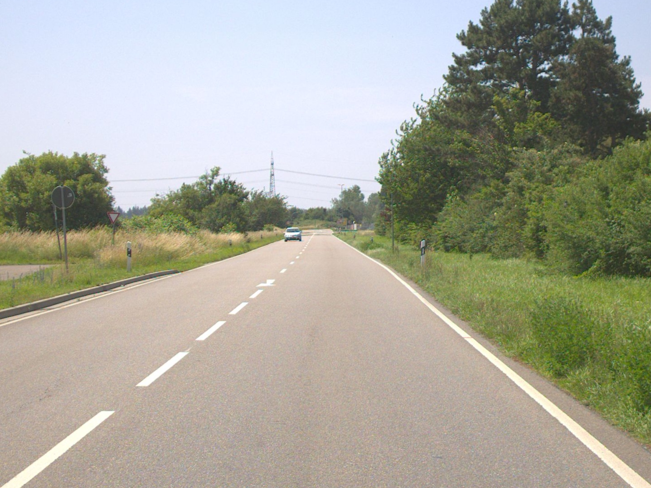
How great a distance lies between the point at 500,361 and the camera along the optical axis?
17193mm

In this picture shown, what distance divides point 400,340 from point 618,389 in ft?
25.0

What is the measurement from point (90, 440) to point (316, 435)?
161 centimetres

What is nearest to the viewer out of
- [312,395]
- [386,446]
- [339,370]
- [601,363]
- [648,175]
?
[386,446]

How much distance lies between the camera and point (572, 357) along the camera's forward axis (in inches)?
613

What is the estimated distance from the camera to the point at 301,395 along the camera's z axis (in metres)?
13.8

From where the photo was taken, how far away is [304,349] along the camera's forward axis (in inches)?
749

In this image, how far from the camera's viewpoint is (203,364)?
1695 cm

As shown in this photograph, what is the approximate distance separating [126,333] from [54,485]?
13.2 m

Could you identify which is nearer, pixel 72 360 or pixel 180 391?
pixel 180 391

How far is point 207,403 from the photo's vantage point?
13353 millimetres

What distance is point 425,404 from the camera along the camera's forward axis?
13133 millimetres

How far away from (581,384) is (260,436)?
13.6ft

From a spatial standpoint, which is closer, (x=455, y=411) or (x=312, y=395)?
(x=455, y=411)

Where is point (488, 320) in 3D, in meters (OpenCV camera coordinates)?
(2.47, 1.15, 23.42)

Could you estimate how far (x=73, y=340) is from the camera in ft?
70.1

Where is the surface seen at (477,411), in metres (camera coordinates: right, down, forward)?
(1.23, 1.35, 12.58)

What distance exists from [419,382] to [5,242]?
57.7 m

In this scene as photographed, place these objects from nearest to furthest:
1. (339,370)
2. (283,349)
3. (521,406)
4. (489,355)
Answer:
1. (521,406)
2. (339,370)
3. (489,355)
4. (283,349)

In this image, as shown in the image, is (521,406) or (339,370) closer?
(521,406)

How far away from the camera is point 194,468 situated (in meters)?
9.82

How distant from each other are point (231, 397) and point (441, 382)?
2258 mm

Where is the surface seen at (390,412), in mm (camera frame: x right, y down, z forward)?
(523, 1356, 12618)
